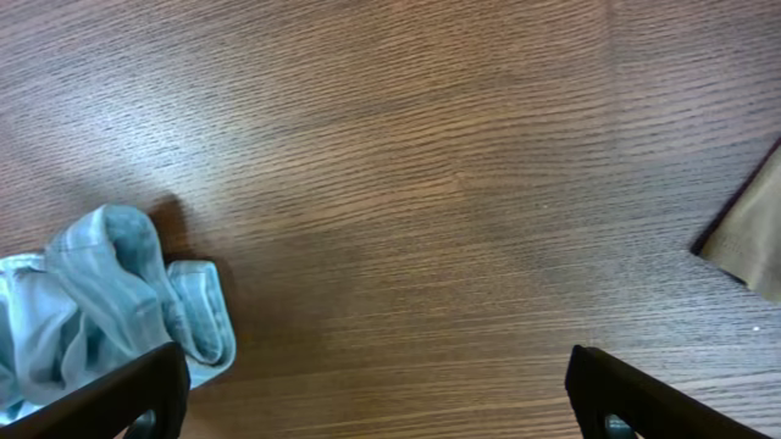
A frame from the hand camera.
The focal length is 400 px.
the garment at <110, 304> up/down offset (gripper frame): Down 5.4 cm.
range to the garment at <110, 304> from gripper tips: 17.9 cm.
